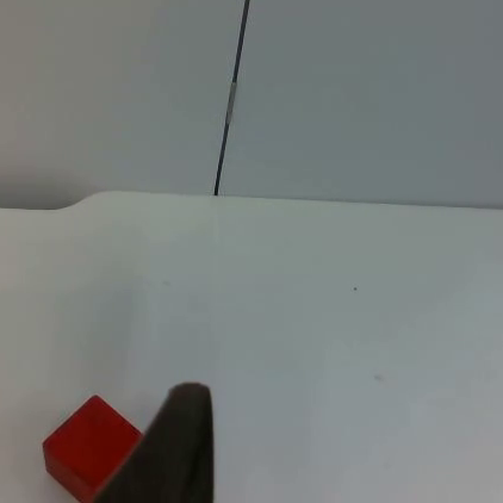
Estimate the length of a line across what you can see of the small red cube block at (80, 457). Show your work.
True size: about 6.3 cm
Endpoints: (58, 482), (119, 415)
Size in pixels = sqrt((119 - 58)^2 + (482 - 415)^2) = 91 px
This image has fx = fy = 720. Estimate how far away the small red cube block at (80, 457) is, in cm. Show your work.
Depth = focal length * true size / size in pixels = 720 * 6.3 / 91 = 49.8 cm
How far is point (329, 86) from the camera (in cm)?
63.5
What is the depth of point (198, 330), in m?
0.624
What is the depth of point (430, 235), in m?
0.738
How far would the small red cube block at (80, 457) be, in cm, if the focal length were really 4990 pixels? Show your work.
Depth = focal length * true size / size in pixels = 4990 * 6.3 / 91 = 345.5 cm
